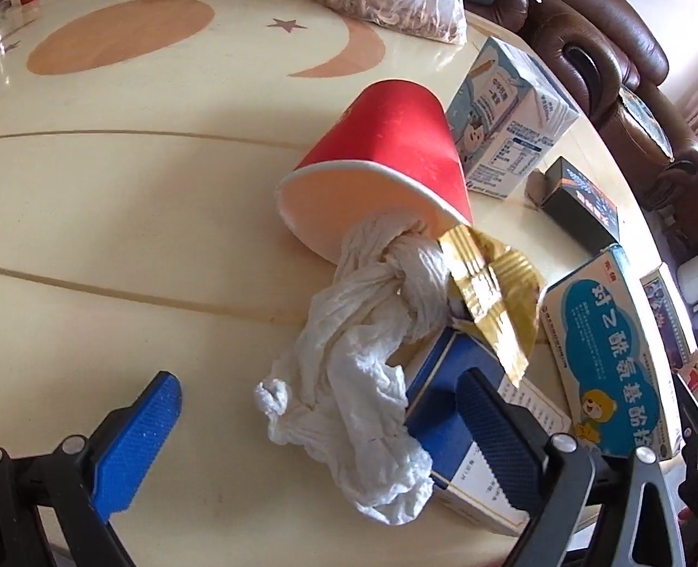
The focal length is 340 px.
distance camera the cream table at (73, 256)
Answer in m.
0.117

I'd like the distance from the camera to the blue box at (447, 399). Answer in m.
0.116

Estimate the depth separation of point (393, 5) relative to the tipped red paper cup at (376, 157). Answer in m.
0.183

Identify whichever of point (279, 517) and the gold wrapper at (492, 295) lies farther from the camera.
point (279, 517)

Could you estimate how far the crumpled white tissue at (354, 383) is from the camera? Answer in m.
0.103

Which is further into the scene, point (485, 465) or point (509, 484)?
point (485, 465)

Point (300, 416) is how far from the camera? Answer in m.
0.108

